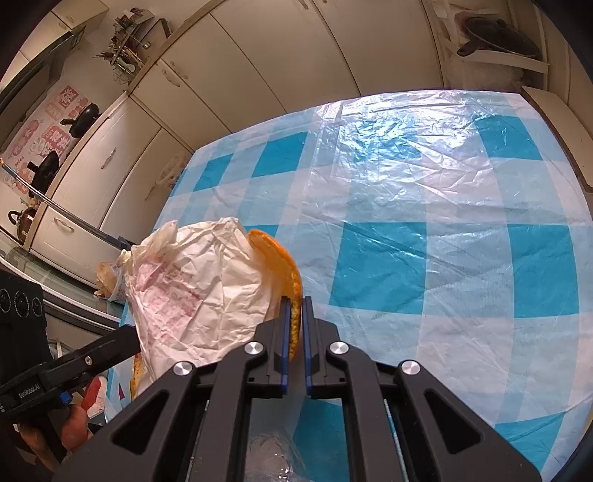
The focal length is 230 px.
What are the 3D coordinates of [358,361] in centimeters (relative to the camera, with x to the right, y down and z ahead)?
(2.0, 3.8, 6.8)

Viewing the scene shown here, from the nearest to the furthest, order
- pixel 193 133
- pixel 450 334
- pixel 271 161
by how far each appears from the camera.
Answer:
1. pixel 450 334
2. pixel 271 161
3. pixel 193 133

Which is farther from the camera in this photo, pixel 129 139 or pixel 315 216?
pixel 129 139

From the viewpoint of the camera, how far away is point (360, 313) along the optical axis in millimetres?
120

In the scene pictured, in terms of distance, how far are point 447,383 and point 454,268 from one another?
0.06 meters

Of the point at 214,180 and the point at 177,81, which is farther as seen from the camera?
the point at 177,81

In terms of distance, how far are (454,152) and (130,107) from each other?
1519 mm

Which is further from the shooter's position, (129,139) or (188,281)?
(129,139)

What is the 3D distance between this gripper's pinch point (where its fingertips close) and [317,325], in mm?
39

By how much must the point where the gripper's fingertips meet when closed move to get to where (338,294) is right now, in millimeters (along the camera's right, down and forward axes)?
(23, -9, 2)

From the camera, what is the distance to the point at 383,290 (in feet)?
0.39

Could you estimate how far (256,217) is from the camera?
196mm

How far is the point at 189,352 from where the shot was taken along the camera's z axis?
0.10 m

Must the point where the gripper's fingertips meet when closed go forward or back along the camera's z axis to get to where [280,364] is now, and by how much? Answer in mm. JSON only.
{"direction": "back", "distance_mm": 57}

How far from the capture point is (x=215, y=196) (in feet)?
0.81

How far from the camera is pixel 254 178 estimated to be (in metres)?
0.23

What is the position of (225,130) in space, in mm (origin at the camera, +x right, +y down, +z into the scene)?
(-402, -664, 1119)

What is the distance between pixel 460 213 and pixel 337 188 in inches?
3.58

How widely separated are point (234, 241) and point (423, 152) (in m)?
0.15

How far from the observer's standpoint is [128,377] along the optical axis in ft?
0.63

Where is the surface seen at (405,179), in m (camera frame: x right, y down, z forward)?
(0.075, -0.048, 0.141)

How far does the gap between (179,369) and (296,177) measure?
0.567ft

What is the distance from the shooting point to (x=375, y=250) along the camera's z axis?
0.13m

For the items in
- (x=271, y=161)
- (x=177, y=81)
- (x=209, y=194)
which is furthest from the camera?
(x=177, y=81)

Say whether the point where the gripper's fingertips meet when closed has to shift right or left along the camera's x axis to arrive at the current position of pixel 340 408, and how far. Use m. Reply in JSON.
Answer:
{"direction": "right", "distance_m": 0.022}

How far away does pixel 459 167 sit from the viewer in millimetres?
123

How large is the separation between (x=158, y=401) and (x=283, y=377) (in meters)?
0.04
